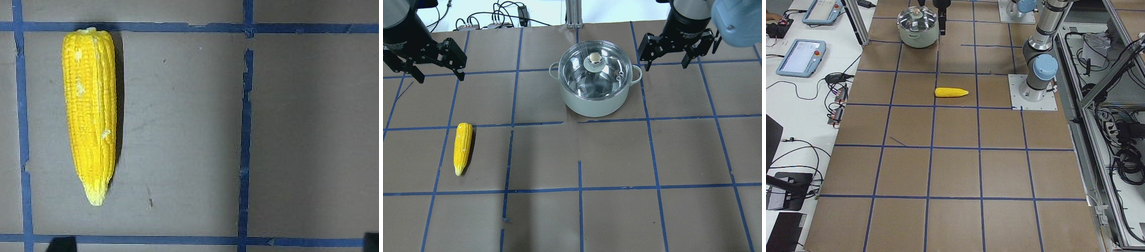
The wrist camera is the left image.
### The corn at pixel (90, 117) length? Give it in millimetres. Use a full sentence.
Judging from the image, the corn at pixel (90, 117) is about 161 millimetres long.

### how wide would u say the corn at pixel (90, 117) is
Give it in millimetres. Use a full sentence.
Side to side, the width of the corn at pixel (90, 117) is about 42 millimetres.

